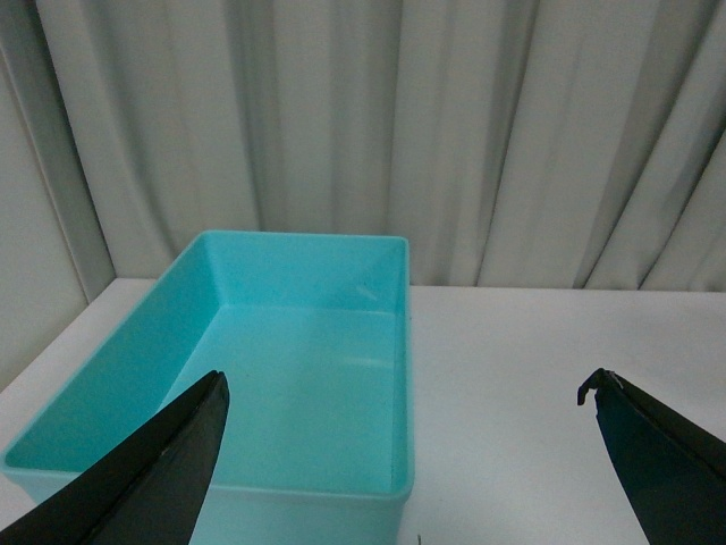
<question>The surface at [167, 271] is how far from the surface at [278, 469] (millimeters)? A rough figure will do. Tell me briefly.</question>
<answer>Around 216 millimeters, point to point.</answer>
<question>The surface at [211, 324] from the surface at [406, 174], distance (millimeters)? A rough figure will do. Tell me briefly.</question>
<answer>Straight line: 290 millimeters.</answer>
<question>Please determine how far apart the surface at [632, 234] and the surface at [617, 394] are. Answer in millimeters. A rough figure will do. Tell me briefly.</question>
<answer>552 millimeters or so.</answer>
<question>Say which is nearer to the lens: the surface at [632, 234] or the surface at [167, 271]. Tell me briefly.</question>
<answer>Should be the surface at [167, 271].</answer>
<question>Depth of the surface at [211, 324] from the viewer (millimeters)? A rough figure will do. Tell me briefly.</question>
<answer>Its depth is about 538 millimeters.</answer>
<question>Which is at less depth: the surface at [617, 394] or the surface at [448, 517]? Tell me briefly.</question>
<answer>It's the surface at [617, 394].</answer>
